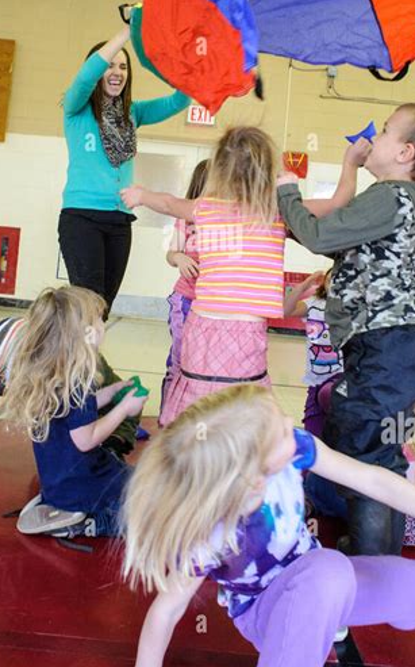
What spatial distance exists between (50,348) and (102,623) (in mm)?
667

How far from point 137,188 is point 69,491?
84 cm

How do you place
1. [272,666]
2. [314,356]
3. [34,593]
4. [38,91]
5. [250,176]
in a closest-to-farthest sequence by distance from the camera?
[272,666] < [34,593] < [250,176] < [314,356] < [38,91]

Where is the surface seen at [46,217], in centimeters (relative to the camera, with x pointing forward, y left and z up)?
(781, 173, 125)

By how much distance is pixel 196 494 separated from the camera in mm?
1110

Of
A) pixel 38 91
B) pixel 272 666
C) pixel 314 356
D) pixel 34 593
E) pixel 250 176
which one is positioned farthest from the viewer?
pixel 38 91

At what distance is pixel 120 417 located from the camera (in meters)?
1.98

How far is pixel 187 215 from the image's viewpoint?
2042 mm

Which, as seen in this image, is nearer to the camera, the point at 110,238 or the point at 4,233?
the point at 110,238

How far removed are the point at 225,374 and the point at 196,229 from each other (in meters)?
0.40

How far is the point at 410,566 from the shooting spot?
1.38 metres

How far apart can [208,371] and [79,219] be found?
92cm

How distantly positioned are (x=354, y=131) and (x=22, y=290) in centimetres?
399

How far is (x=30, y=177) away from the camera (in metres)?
7.75

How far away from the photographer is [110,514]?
1948mm

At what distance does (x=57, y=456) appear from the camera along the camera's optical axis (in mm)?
1918

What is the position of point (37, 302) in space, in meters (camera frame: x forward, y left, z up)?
(1.93, 0.45, 0.08)

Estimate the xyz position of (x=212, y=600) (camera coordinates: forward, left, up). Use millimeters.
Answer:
(1722, -12, -601)

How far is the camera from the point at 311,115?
25.7 feet

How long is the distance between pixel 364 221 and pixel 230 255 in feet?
1.25

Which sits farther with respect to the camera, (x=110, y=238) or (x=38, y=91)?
(x=38, y=91)

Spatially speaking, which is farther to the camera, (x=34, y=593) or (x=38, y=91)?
(x=38, y=91)

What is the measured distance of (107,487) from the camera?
196cm
